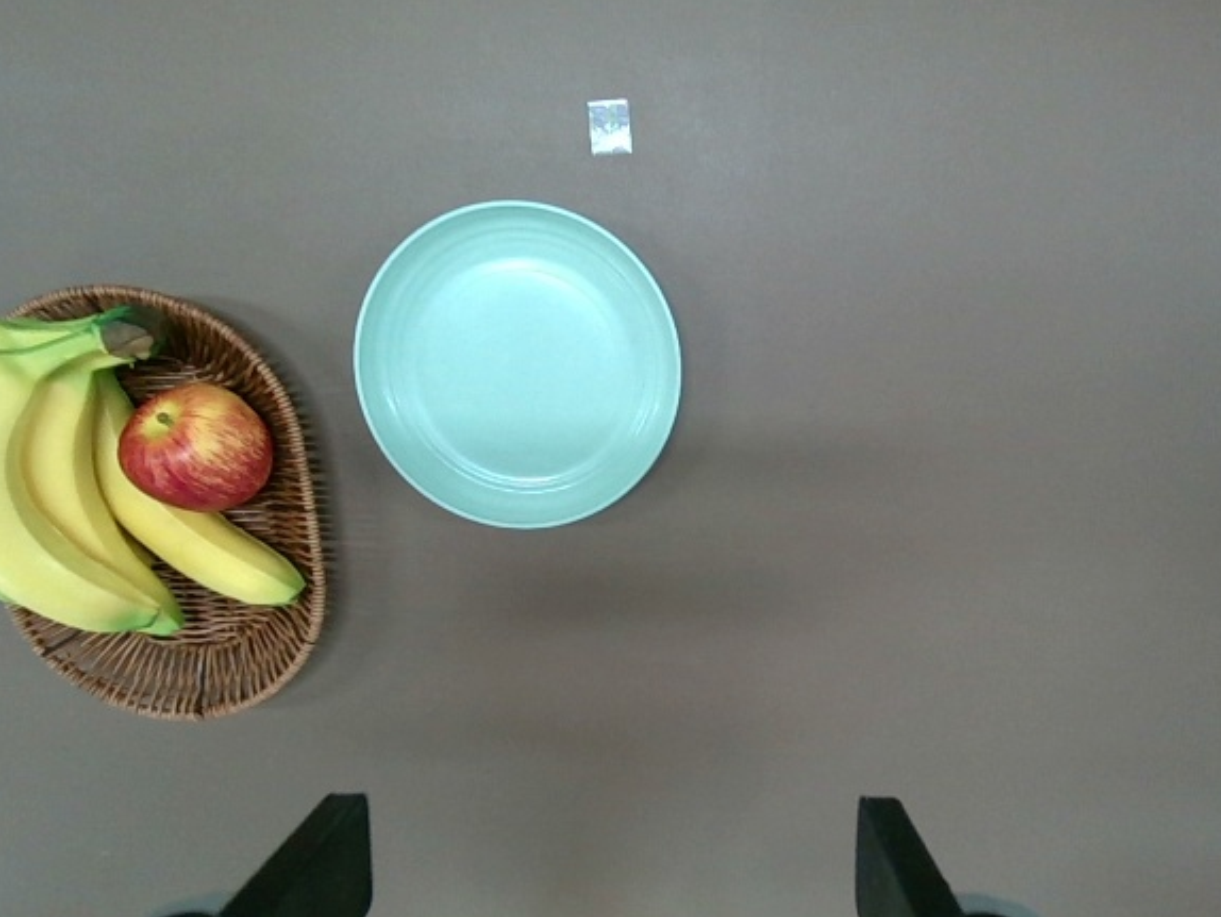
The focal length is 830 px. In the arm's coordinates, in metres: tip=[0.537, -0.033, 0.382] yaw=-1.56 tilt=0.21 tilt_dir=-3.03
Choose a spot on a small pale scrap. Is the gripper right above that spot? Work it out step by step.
Small pale scrap: at (611, 132)
Where the gripper would land: (637, 427)
Error right in the picture ≈ -0.009 m
Error up in the picture ≈ 0.174 m
Picture right, in the arm's axes = (cos(yaw), sin(yaw)) = (cos(-1.56), sin(-1.56)) = (0.011, -1.000)
Picture up, in the arm's axes = (-sin(yaw), cos(yaw)) = (1.000, 0.011)
Move = error right · picture right + error up · picture up = -0.009 · (0.011, -1.000) + 0.174 · (1.000, 0.011) = (0.174, 0.011) m
Goal = tip + move = (0.537, -0.033) + (0.174, 0.011) = (0.711, -0.022) m
Length of the move = √(0.174² + 0.011²) = 0.174 m
Lined up (within 0.02 m)? 0.174 ≥ 0.02, so no
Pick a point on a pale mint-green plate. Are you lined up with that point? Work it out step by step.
Pale mint-green plate: at (517, 345)
Where the gripper would land: (637, 427)
Error right in the picture ≈ -0.072 m
Error up in the picture ≈ 0.052 m
Picture right, in the arm's axes = (cos(yaw), sin(yaw)) = (cos(-1.56), sin(-1.56)) = (0.011, -1.000)
Picture up, in the arm's axes = (-sin(yaw), cos(yaw)) = (1.000, 0.011)
Move = error right · picture right + error up · picture up = -0.072 · (0.011, -1.000) + 0.052 · (1.000, 0.011) = (0.051, 0.073) m
Goal = tip + move = (0.537, -0.033) + (0.051, 0.073) = (0.588, 0.040) m
Length of the move = √(0.051² + 0.073²) = 0.089 m
Lined up (within 0.02 m)? 0.089 ≥ 0.02, so no
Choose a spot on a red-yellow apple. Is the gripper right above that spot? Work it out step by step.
Red-yellow apple: at (196, 449)
Where the gripper would land: (637, 427)
Error right in the picture ≈ -0.245 m
Error up in the picture ≈ 0.007 m (as if seen from straight overhead; perspective puts the point's pixel below the landing spot)
Picture right, in the arm's axes = (cos(yaw), sin(yaw)) = (cos(-1.56), sin(-1.56)) = (0.011, -1.000)
Picture up, in the arm's axes = (-sin(yaw), cos(yaw)) = (1.000, 0.011)
Move = error right · picture right + error up · picture up = -0.245 · (0.011, -1.000) + 0.007 · (1.000, 0.011) = (0.004, 0.245) m
Goal = tip + move = (0.537, -0.033) + (0.004, 0.245) = (0.541, 0.212) m
Length of the move = √(0.004² + 0.245²) = 0.245 m
Lined up (within 0.02 m)? 0.245 ≥ 0.02, so no
